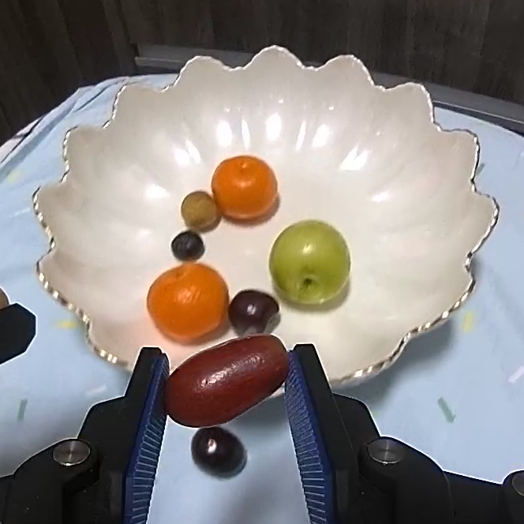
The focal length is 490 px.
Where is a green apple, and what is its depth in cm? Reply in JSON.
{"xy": [308, 263], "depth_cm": 26.9}
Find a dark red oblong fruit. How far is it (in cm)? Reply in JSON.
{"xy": [225, 378], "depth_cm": 11.1}
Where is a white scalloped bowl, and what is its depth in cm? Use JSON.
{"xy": [361, 157], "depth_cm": 35.4}
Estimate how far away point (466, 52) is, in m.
0.470
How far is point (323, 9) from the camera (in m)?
0.511
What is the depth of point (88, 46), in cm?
69.6
